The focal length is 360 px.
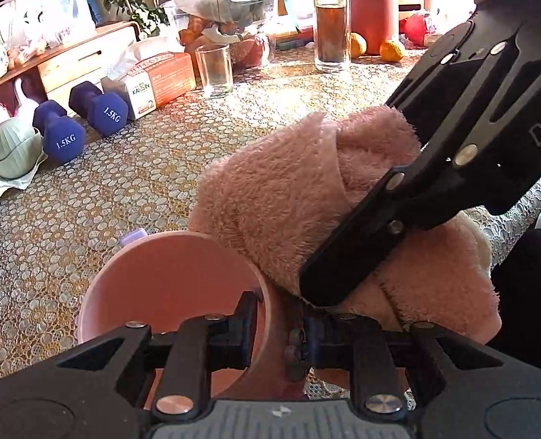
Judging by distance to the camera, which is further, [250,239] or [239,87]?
[239,87]

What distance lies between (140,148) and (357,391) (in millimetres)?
435

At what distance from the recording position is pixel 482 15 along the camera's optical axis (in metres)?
0.119

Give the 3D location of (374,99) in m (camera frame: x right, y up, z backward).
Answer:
(0.148, 0.171, -0.474)

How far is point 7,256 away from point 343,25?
585 millimetres

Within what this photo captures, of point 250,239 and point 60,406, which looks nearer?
point 60,406

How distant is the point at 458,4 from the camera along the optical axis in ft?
7.143

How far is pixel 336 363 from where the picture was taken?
0.304ft

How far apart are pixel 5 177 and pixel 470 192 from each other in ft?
1.782

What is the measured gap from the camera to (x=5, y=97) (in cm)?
123.5

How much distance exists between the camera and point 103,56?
140.4 cm

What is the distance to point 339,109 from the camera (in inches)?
18.09

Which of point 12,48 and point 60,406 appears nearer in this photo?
point 60,406

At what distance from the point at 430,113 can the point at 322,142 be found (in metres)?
0.059

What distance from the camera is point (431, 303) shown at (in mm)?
104

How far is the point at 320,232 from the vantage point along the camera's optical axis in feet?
0.379

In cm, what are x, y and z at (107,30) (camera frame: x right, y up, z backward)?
(-77.0, 88.3, -137.4)

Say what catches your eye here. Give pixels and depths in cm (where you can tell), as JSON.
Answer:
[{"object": "pink cup", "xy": [170, 274], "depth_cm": 15.6}, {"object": "patterned tablecloth", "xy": [93, 193], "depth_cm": 37.4}, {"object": "empty glass", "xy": [215, 69]}, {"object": "fluffy pink towel", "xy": [284, 193], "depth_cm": 12.1}, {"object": "orange-and-white box", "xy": [160, 81], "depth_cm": 50.1}]
